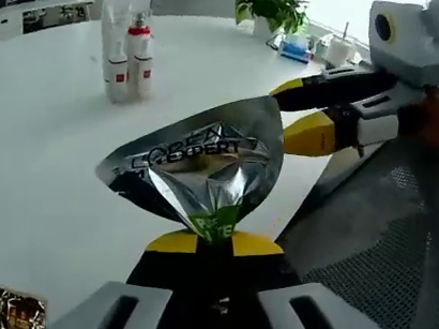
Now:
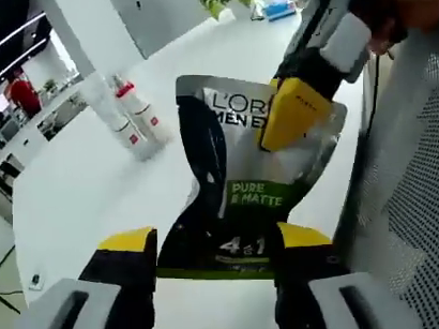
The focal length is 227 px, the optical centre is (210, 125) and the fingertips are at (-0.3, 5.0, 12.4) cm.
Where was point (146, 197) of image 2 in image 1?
[95, 141]
